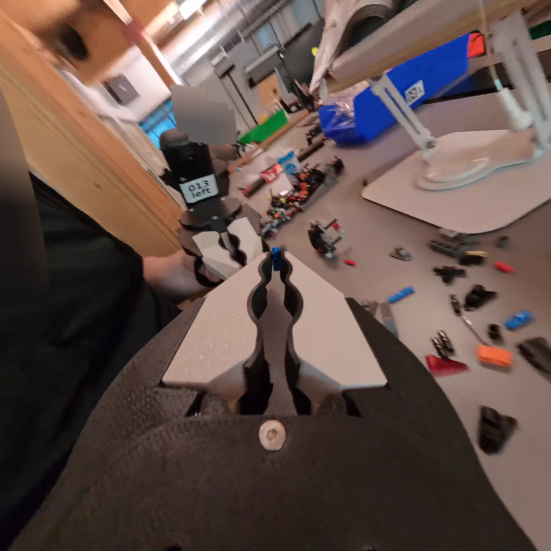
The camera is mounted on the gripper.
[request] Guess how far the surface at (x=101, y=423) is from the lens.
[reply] It's 5.5 cm away.
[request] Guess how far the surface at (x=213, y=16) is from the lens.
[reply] It's 486.7 cm away.
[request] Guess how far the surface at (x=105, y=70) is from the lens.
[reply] It's 397.3 cm away.
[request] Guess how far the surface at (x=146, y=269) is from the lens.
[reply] It's 40.4 cm away.
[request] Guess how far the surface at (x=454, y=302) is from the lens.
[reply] It's 18.1 cm away.
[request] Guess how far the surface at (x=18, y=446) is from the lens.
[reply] It's 16.7 cm away.
